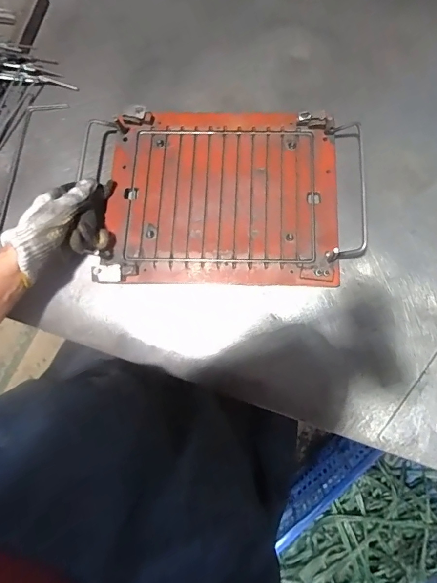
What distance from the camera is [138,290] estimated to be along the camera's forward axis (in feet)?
1.72

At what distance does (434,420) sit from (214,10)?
664mm

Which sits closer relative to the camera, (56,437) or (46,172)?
(56,437)

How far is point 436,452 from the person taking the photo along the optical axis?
0.44 m

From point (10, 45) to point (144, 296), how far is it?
41.2 cm

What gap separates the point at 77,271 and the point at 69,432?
0.27m

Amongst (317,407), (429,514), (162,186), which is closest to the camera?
(317,407)

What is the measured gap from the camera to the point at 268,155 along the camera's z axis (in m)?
0.50

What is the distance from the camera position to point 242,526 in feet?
1.01

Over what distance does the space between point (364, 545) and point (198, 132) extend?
1.02 metres

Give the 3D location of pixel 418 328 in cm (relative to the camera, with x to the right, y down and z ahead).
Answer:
(24.7, 4.3, 45.5)

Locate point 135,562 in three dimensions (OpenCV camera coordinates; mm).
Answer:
(-42, 143, 239)

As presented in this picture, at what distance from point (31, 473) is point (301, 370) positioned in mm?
295

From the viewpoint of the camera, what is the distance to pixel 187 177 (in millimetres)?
511

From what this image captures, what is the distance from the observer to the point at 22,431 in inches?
11.63

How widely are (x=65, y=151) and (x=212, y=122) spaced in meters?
0.21

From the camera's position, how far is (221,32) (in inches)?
21.71

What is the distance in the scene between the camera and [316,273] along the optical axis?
0.46m

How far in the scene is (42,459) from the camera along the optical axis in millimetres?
281

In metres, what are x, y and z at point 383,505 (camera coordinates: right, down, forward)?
(0.418, 0.519, 0.998)

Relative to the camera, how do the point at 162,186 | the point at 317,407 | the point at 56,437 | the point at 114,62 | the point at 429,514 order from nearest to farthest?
1. the point at 56,437
2. the point at 317,407
3. the point at 162,186
4. the point at 114,62
5. the point at 429,514

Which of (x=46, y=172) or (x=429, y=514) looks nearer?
(x=46, y=172)

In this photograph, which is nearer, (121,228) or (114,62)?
(121,228)
